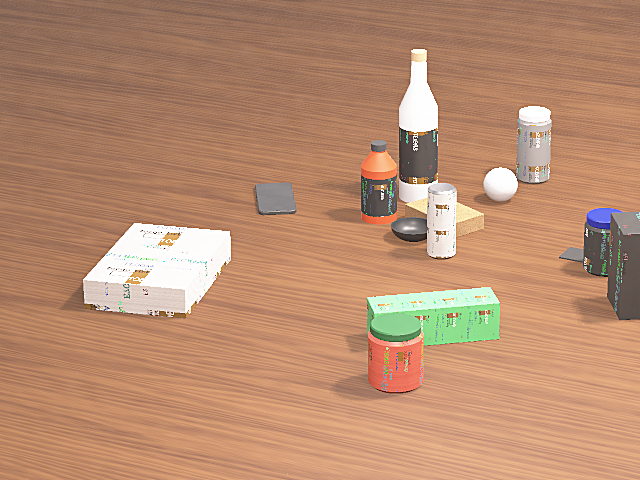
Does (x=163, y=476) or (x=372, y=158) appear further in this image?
(x=372, y=158)

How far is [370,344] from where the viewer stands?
3331mm

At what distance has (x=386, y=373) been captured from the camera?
3324 mm

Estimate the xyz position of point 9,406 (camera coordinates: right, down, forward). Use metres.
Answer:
(-0.494, 0.265, 3.320)

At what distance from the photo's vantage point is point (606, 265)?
374.4 centimetres

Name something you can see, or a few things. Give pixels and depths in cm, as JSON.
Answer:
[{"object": "phone", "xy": [275, 199], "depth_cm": 411.1}, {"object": "box", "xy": [157, 270], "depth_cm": 367.2}]

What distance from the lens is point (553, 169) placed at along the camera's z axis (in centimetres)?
426.6

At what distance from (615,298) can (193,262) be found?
0.744 m

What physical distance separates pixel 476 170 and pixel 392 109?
420 mm

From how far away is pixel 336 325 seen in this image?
11.758 feet

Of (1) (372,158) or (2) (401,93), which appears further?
(2) (401,93)

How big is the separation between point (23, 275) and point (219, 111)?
0.954m

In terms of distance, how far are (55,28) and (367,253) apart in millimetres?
1653

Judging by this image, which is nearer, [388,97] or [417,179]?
[417,179]

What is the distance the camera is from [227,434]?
3222 millimetres

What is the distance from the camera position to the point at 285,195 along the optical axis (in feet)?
13.550

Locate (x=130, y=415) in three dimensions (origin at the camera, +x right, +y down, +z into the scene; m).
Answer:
(-0.298, 0.276, 3.285)

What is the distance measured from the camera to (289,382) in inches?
133.24
